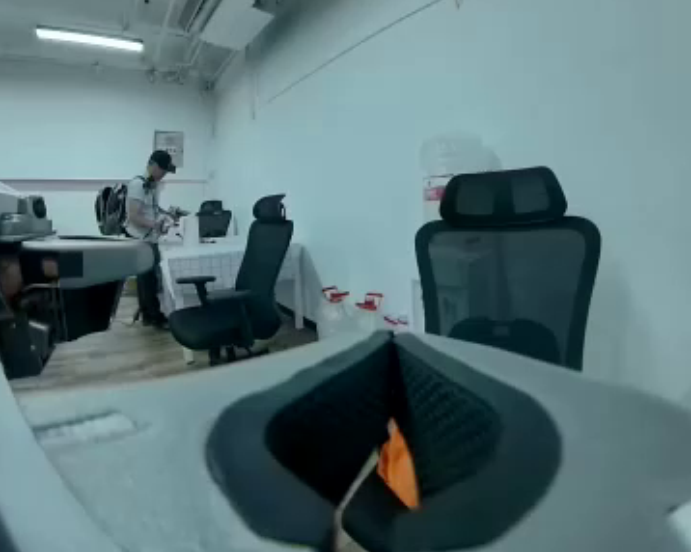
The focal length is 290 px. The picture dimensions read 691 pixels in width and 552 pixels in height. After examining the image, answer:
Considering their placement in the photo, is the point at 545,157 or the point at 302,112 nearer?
the point at 545,157

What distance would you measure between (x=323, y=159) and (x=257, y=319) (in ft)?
3.966

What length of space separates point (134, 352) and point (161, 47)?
12.257 feet

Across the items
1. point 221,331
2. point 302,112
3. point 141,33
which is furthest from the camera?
point 141,33

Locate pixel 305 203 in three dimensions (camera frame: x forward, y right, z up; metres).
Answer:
(2.331, -0.331, 0.576)

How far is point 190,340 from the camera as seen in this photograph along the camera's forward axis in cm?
149.0

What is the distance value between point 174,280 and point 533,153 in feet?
7.162

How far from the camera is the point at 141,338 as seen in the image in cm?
242.3

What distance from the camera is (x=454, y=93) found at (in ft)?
3.776

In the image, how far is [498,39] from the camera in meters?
0.897

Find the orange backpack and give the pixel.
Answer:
(400, 464)

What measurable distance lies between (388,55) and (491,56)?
695 mm

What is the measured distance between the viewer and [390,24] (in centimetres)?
131.1

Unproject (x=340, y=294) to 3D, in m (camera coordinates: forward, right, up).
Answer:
(1.886, -0.031, -0.116)

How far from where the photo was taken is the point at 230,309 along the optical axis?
65.68 inches

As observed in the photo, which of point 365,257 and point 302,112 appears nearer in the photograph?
point 365,257

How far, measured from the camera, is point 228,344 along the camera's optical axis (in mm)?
1585

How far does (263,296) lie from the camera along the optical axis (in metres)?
1.737
